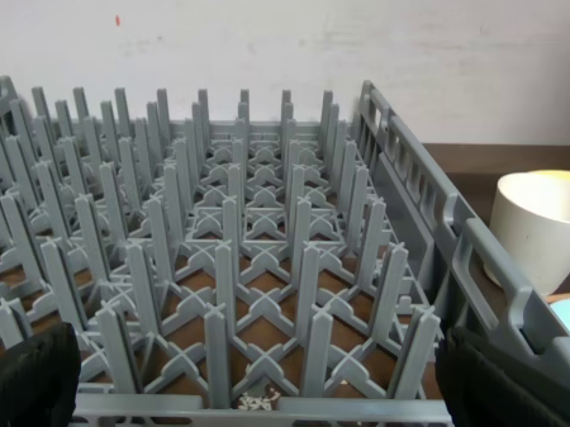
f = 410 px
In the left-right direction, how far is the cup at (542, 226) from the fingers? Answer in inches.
right 8.0 inches

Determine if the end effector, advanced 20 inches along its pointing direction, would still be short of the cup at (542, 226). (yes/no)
no

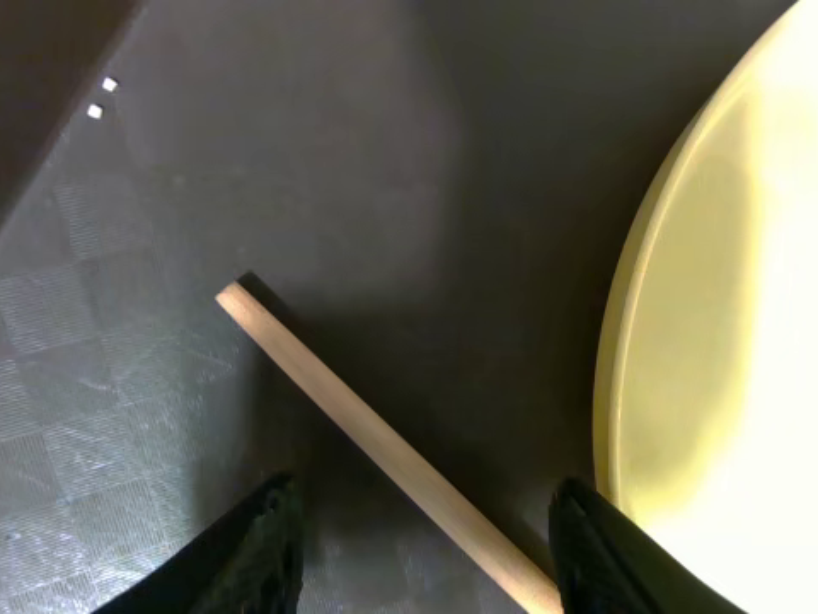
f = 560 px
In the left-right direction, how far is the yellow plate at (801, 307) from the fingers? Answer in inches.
right 3.2 inches

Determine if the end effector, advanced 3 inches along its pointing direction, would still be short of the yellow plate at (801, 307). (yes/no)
no

